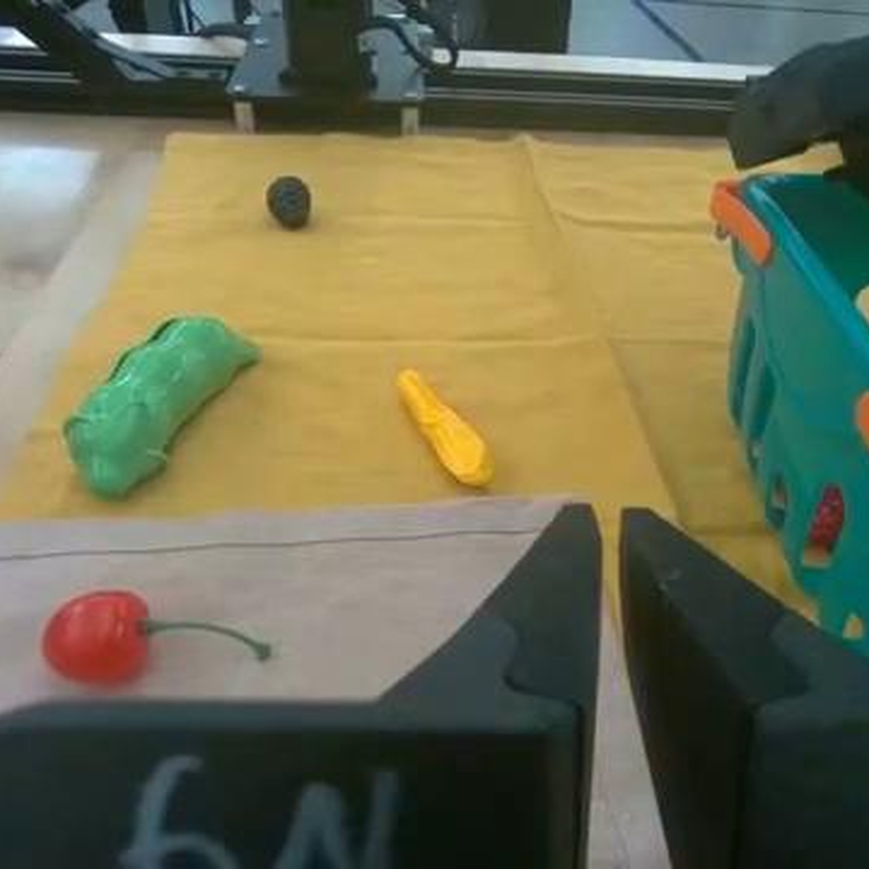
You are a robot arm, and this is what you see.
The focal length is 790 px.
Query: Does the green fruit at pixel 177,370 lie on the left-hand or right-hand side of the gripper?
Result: left
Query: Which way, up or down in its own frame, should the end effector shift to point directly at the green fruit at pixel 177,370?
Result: down
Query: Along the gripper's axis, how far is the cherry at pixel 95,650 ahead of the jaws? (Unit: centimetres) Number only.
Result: 7.1
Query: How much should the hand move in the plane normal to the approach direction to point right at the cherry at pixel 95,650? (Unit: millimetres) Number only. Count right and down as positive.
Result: (-122, 67)
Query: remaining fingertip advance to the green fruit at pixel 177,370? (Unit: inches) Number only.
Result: 6.7
